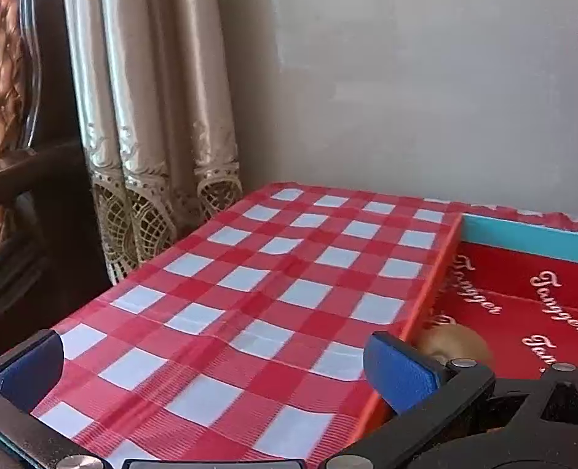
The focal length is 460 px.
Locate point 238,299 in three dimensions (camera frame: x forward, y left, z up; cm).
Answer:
(33.4, 3.7, -4.8)

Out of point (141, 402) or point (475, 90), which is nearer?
point (141, 402)

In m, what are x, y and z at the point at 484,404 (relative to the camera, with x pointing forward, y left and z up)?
(0.088, -0.043, -0.036)

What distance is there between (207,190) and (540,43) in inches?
18.06

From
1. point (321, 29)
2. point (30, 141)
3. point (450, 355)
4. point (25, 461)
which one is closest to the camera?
point (25, 461)

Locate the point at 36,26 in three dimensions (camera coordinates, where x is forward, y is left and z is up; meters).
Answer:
(0.553, 0.362, 0.310)

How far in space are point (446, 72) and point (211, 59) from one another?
290mm

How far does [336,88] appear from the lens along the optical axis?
1.832 ft

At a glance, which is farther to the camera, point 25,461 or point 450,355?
point 450,355

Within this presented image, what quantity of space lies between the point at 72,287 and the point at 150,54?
1.222 feet

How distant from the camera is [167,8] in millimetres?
515

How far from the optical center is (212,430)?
217 mm

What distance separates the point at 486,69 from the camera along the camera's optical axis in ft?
1.539

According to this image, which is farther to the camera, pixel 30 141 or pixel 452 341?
pixel 30 141

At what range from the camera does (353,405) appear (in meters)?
0.230

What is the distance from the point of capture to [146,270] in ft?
1.243

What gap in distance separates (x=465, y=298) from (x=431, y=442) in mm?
266

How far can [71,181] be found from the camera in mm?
614

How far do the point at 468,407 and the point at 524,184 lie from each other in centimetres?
48.8

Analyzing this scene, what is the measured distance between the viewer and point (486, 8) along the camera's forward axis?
442 mm

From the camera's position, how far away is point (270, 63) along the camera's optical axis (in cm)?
58.1

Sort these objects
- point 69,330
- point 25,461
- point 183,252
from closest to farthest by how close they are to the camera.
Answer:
1. point 25,461
2. point 69,330
3. point 183,252

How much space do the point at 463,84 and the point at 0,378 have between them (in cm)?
52.6
